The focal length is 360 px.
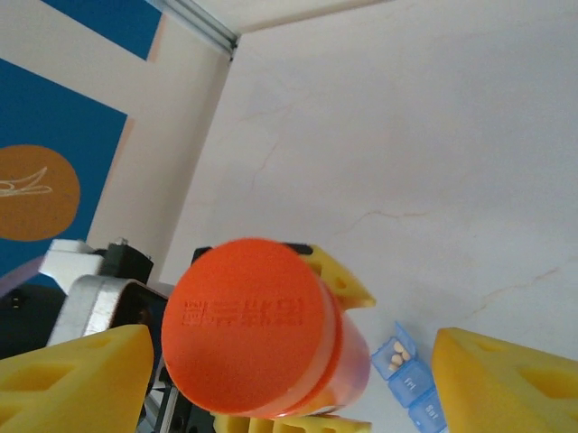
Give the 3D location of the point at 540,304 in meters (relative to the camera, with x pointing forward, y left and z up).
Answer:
(0.300, -0.216, -0.075)

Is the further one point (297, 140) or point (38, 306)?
point (297, 140)

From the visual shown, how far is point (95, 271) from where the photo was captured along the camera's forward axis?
14.8cm

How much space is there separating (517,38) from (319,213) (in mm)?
290

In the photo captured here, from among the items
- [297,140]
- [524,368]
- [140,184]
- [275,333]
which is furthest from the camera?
[140,184]

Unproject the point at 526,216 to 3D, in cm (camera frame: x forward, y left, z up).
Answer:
(32.1, -21.9, 0.0)

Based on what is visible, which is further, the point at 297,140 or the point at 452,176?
the point at 297,140

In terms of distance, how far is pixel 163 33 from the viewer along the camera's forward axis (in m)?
0.678

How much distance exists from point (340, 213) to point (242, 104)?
320mm

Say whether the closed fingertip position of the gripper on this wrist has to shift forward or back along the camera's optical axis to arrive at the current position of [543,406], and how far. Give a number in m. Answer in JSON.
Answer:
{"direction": "back", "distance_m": 0.037}

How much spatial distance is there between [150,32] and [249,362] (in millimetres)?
732

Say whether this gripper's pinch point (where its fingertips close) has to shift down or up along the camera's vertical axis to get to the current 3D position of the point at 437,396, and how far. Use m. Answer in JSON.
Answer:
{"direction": "down", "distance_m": 0.130}

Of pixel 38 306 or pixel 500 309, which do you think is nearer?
pixel 38 306

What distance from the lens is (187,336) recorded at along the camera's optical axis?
0.099 meters

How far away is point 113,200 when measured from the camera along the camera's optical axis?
0.674 metres

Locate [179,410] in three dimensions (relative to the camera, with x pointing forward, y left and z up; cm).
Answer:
(17.2, 5.3, -9.5)

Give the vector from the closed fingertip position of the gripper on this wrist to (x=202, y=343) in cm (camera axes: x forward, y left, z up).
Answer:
(0.2, 2.4, -0.1)

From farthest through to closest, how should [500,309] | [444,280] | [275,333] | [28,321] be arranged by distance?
[444,280] → [500,309] → [28,321] → [275,333]

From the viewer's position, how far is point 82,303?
5.10 inches

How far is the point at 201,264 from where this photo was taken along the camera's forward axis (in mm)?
110

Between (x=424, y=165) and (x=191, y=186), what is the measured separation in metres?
0.457

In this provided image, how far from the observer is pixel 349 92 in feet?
1.624

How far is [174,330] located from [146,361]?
12 mm

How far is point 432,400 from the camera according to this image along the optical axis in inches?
12.66

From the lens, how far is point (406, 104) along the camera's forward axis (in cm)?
43.1

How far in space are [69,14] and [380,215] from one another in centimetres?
58.5

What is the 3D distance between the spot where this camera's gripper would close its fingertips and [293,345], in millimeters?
6
